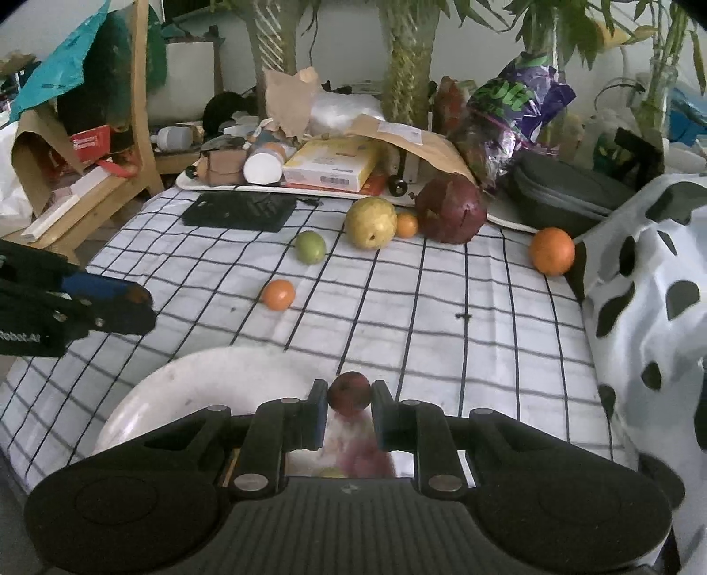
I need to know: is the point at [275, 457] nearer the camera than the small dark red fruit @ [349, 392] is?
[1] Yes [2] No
[1] Yes
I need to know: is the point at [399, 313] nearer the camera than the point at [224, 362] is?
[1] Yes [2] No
[2] No
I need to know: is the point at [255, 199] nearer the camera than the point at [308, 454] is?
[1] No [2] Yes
[1] No
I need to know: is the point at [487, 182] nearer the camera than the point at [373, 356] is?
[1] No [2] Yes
[1] No
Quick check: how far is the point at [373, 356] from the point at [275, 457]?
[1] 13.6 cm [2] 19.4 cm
[2] 19.4 cm
